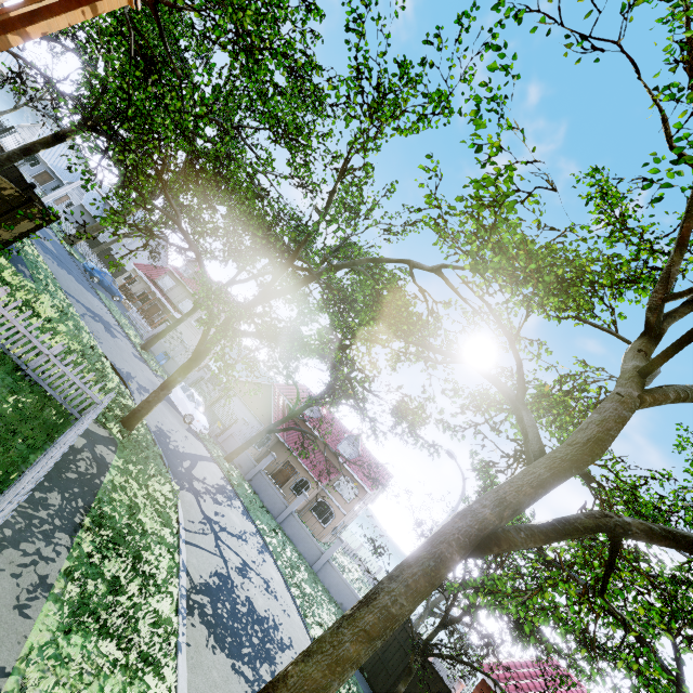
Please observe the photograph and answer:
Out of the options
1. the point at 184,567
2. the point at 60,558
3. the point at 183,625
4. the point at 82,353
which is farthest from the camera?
the point at 82,353

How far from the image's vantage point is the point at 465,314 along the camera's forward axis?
38.7ft

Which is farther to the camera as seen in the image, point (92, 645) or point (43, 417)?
point (43, 417)

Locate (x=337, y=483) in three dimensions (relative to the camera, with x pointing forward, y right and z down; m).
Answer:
(33.53, -0.89, 13.26)

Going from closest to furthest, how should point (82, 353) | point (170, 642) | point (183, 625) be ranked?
point (170, 642) → point (183, 625) → point (82, 353)

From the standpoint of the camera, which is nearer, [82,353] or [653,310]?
[653,310]

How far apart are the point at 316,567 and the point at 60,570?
62.6 ft

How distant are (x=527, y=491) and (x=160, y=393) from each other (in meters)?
12.2

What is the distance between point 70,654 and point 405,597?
4.63 meters

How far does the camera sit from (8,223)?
1324cm

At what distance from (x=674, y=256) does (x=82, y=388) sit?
45.2 ft

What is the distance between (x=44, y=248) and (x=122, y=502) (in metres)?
24.0

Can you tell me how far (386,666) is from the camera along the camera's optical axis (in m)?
14.6

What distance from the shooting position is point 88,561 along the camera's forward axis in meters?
6.14

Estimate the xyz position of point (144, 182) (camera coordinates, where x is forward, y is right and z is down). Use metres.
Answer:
(9.34, -5.45, -4.42)

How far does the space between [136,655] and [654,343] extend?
10334 millimetres

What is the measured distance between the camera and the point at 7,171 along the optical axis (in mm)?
17125

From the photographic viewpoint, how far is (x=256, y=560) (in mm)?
14102

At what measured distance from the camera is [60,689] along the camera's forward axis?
425 centimetres

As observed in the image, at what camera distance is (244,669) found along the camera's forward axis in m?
7.95

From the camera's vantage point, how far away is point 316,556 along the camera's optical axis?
71.6 feet

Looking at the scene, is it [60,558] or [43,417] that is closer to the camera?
[60,558]

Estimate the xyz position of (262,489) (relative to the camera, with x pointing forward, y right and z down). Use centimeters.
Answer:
(2405, -582, 996)
